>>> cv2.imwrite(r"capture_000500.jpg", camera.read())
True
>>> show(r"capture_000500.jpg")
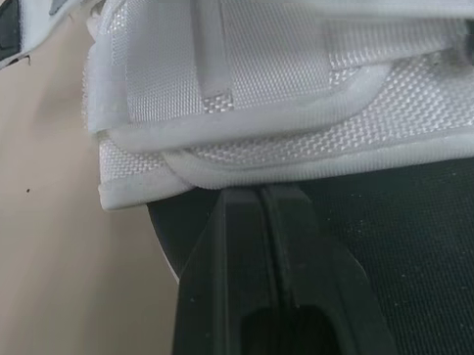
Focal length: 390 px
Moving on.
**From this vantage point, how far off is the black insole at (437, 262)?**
0.081 metres.

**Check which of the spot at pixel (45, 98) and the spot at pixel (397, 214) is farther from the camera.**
The spot at pixel (45, 98).

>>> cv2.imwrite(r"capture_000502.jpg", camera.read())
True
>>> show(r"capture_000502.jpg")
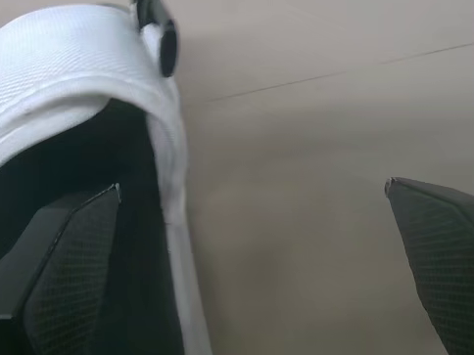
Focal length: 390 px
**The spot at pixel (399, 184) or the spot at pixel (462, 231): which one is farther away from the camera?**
The spot at pixel (399, 184).

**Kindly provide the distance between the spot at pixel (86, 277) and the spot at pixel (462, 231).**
0.072 metres.

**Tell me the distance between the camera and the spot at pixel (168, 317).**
0.112 metres.

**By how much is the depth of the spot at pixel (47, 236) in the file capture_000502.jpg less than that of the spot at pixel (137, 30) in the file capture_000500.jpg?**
0.038 metres.

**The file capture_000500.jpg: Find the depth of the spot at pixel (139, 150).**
0.096 metres.

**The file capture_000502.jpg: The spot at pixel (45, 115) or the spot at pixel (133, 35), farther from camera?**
The spot at pixel (133, 35).

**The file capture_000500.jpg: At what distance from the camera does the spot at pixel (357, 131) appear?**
0.084 metres.

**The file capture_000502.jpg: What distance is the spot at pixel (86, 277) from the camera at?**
0.074 metres.

